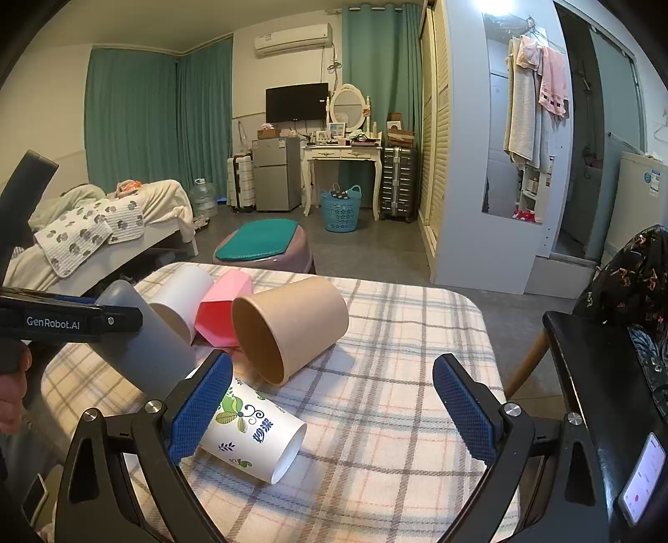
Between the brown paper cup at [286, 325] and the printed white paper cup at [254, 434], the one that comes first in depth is the printed white paper cup.
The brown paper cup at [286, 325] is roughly 0.072 m across.
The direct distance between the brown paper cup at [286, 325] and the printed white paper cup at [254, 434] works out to 0.090 m.
